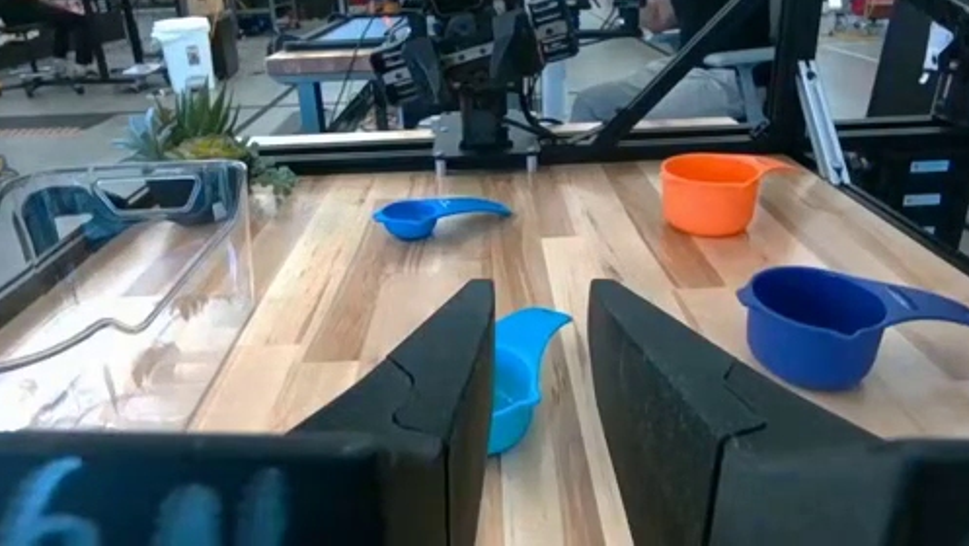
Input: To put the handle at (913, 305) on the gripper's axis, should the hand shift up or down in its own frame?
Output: Down.
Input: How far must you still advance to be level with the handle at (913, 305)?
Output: 22.3 centimetres.
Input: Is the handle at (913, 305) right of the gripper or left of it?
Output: Right.
